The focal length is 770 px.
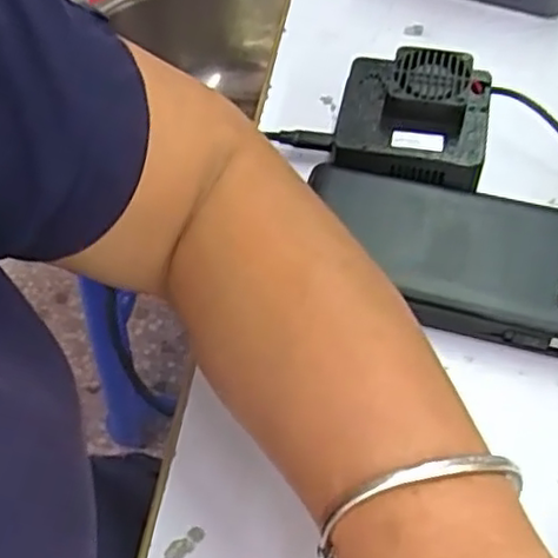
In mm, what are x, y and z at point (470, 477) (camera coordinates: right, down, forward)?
(56, 58, 223)

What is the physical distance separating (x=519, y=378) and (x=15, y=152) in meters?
0.243

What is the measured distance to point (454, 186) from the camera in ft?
1.274

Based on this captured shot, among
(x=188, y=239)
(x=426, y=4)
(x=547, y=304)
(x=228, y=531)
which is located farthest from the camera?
(x=426, y=4)

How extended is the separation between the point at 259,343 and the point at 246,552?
0.104 meters

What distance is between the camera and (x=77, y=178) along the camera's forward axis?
0.230 meters

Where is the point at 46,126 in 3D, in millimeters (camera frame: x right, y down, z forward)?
(-66, -43, 218)

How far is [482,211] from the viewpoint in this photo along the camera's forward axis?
37.8cm

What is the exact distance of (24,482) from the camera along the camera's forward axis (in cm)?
21.5

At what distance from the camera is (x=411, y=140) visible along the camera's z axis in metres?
0.394

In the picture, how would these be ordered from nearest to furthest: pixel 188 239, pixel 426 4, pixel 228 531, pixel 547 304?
pixel 188 239
pixel 228 531
pixel 547 304
pixel 426 4

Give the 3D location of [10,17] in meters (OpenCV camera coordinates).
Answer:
(-0.074, -0.072, 0.214)

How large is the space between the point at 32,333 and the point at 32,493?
4.8cm

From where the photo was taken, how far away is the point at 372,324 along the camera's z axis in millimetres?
247

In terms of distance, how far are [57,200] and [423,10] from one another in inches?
14.07

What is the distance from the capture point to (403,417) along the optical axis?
0.232 meters

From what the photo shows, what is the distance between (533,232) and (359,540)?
20.3cm

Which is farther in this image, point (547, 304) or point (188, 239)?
point (547, 304)

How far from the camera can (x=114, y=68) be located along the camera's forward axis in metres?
0.239

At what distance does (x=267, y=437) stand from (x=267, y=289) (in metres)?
0.050

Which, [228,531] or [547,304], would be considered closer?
[228,531]

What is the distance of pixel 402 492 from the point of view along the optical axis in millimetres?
218
